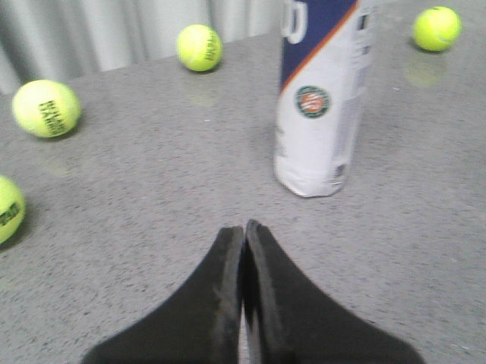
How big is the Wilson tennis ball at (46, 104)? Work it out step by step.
Physical size ≈ 6.5 cm
Edge pixels: (46, 80), (46, 136)
Size in the image = 136 - 80 = 56 px
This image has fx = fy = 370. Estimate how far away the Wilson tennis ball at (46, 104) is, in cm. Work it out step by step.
Depth = focal length · physical size / size in the image = 370 · 6.5 / 56 = 42.9 cm
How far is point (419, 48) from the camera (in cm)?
61.8
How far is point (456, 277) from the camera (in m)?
0.30
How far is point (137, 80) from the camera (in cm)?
56.0
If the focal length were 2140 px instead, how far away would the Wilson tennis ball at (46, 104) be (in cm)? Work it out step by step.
Depth = focal length · physical size / size in the image = 2140 · 6.5 / 56 = 248.4 cm
